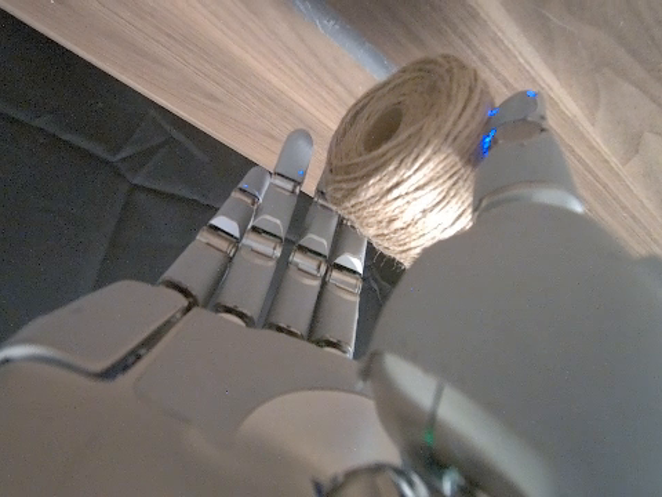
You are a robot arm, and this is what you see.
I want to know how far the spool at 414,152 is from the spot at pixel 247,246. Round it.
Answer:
0.07 m
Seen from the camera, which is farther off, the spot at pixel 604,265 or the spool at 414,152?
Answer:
the spool at 414,152
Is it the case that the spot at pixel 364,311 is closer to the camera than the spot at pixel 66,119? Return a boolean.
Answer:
false
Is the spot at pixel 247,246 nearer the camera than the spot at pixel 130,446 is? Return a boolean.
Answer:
false
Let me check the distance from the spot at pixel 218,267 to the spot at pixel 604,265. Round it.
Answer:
0.10 m
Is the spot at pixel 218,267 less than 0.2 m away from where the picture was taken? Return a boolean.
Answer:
true
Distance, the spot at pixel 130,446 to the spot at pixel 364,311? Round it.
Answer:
0.51 m
